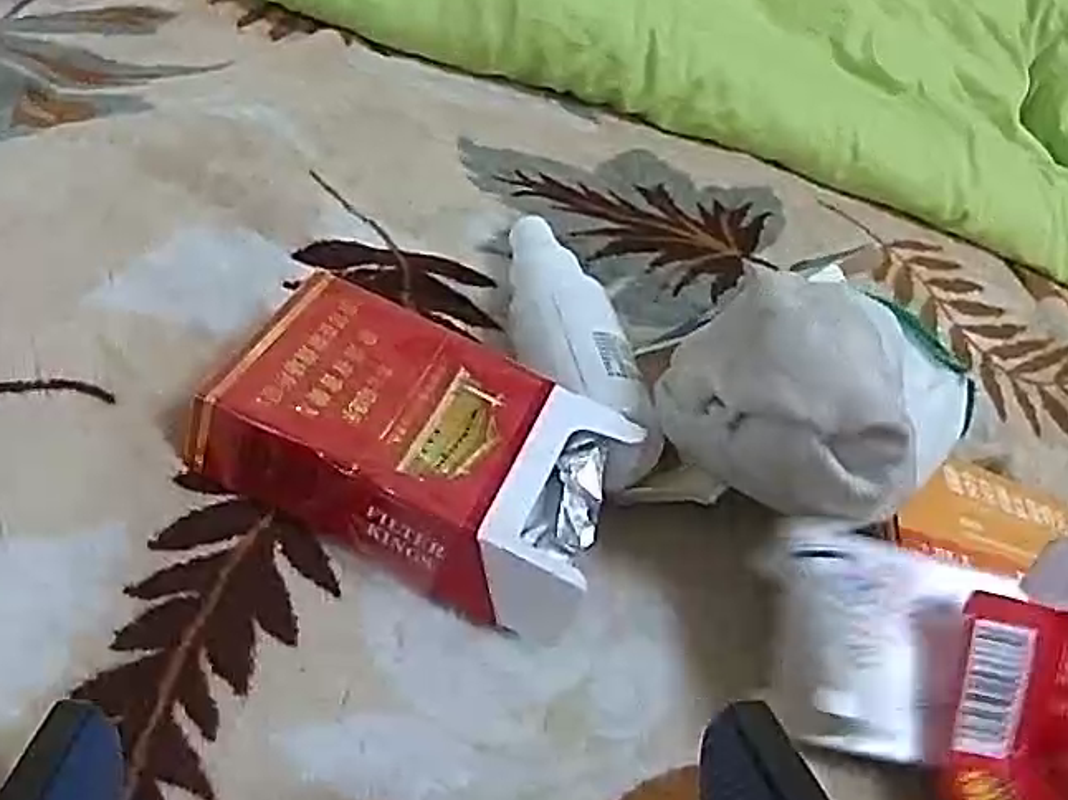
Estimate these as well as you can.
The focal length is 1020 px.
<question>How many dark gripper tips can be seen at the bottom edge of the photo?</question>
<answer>two</answer>
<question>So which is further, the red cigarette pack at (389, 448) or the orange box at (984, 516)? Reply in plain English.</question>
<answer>Looks like the orange box.</answer>
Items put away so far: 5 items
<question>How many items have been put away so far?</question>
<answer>5 items</answer>
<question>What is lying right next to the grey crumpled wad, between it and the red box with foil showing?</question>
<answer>A white bottle is lying between them.</answer>
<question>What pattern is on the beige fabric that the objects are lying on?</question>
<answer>leaves</answer>
